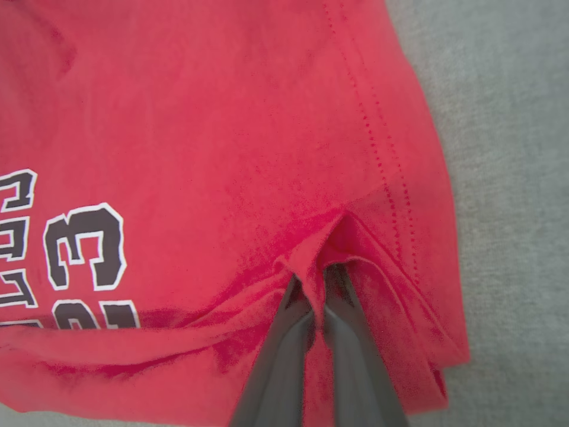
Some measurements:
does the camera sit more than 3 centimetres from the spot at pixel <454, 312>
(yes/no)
yes
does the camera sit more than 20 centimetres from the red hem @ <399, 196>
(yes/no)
no
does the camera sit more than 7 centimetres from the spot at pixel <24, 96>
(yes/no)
yes
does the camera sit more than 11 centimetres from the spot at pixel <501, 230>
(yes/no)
no
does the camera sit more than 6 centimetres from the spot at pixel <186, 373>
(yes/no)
yes
